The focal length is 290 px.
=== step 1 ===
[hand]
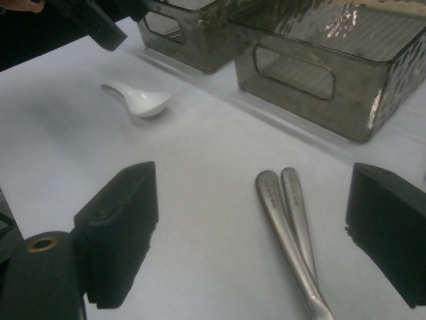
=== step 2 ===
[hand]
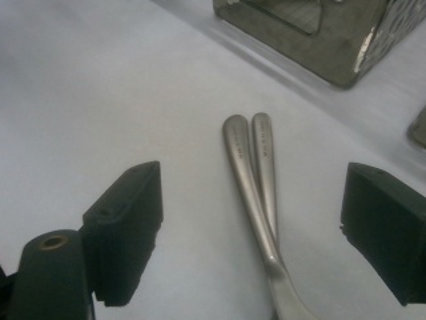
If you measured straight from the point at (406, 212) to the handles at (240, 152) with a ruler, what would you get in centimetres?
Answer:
Roughly 13 cm
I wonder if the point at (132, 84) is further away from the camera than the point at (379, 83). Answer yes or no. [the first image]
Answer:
Yes
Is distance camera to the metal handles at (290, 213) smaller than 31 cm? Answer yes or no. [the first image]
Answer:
Yes
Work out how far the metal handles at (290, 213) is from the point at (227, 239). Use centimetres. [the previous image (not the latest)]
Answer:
Roughly 5 cm
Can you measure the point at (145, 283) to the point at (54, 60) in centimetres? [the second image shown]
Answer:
Roughly 21 cm
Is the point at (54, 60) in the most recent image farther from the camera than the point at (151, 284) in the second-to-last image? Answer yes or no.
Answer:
Yes
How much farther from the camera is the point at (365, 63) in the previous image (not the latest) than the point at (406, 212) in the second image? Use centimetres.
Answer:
12 cm
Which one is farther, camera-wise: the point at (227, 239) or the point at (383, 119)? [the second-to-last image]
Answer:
The point at (383, 119)
